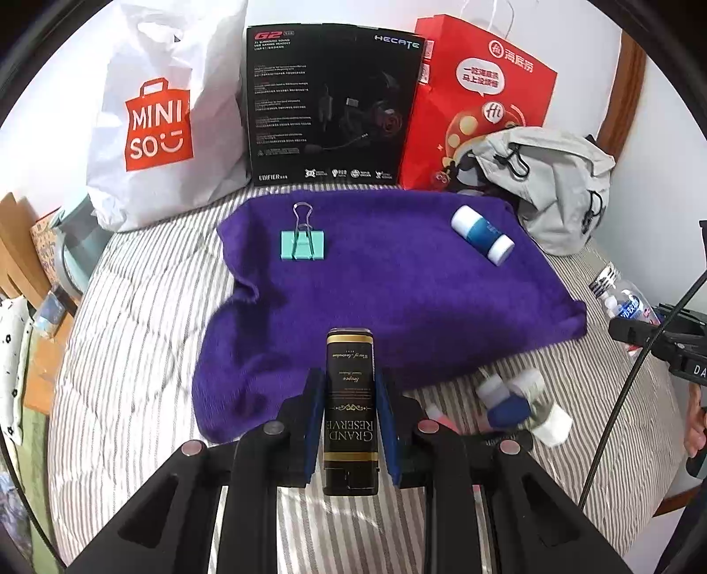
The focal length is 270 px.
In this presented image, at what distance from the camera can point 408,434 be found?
7.4 cm

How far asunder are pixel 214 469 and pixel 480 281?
0.282 m

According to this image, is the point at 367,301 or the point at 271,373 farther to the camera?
the point at 367,301

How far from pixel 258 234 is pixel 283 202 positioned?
0.049m

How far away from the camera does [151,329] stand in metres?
0.204

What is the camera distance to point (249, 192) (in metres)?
0.335

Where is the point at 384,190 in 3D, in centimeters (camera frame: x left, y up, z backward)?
(-4.1, 13.4, -29.1)

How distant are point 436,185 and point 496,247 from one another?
15.2 centimetres

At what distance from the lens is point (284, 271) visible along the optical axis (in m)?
0.248

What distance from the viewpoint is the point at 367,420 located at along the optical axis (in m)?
0.109

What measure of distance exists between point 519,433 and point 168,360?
0.291 meters

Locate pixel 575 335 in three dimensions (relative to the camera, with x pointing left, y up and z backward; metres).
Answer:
(-0.256, -0.033, -0.226)

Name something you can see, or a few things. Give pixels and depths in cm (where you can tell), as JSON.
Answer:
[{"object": "white Miniso bag", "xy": [154, 128], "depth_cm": 17.9}, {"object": "candy bottle", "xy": [623, 300]}, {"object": "black Hecate headset box", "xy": [332, 105], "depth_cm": 26.5}, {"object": "red paper bag", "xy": [477, 105], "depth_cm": 25.3}]

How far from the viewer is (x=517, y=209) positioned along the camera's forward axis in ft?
1.101

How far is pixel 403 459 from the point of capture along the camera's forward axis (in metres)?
0.066

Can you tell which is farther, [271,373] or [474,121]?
[474,121]

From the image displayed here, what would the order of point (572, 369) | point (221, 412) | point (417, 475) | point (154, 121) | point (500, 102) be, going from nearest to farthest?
point (417, 475), point (221, 412), point (154, 121), point (572, 369), point (500, 102)

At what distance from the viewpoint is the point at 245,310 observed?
18.6cm
